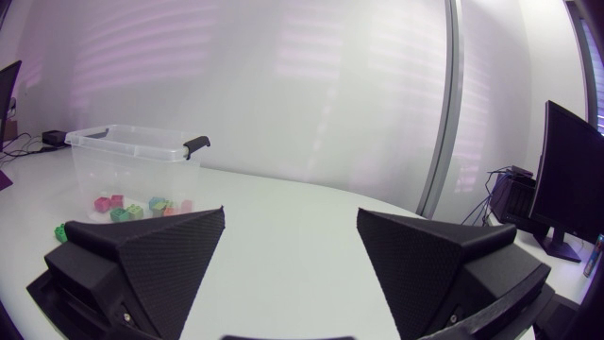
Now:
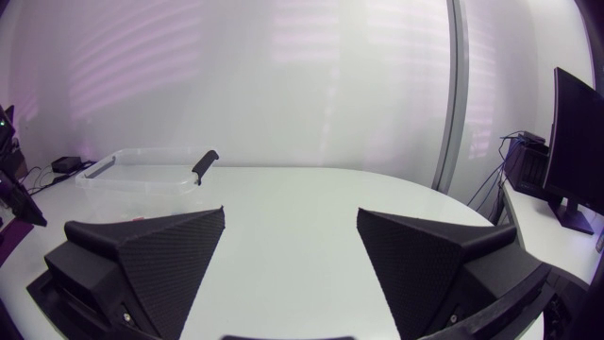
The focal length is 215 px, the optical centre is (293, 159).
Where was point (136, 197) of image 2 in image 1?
[122, 162]
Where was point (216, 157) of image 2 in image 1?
[208, 143]
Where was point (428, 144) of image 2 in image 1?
[415, 173]
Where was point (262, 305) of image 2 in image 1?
[232, 297]
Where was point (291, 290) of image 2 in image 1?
[264, 286]
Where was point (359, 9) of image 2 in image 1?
[363, 35]
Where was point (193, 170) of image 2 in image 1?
[185, 144]
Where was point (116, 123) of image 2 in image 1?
[113, 107]
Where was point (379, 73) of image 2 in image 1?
[375, 98]
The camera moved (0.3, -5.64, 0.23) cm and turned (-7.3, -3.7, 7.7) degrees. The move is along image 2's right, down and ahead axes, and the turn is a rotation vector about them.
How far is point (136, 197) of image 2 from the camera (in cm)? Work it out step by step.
Same point in image 1: (122, 162)
Lens distortion: too large to triangulate
Depth ≈ 27.2 cm
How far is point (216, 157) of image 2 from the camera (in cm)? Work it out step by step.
Same point in image 1: (208, 143)
Lens distortion: small
Without the rotation = (208, 143) rotated by (7.3, 3.7, -7.7) degrees = (219, 126)
Parallax in y = 126 − 157 = -31 px
Pixels from centre = 126 − 159 = -33 px
Depth = (focal length × move down − pixels from centre × move ahead) / parallax = (215 × (-5.64) − (-33) × 0.23) / (-31) = (-1212.6 − (-7.59)) / (-31) = -1205.01 / (-31) = 38.9 cm
